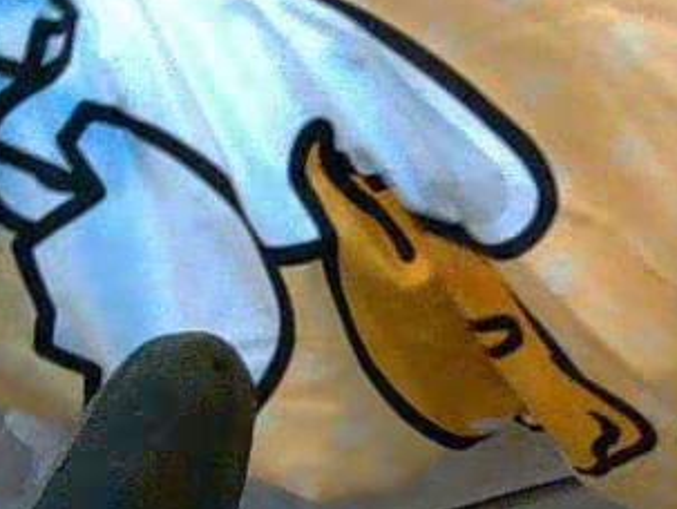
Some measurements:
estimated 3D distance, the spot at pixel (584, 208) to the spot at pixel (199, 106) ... 11.0 cm
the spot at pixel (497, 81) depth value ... 23.6 cm
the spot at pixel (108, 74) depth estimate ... 27.2 cm
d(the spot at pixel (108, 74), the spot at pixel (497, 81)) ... 11.2 cm
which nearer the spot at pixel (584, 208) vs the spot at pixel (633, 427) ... The spot at pixel (584, 208)
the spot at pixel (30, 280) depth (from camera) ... 28.6 cm
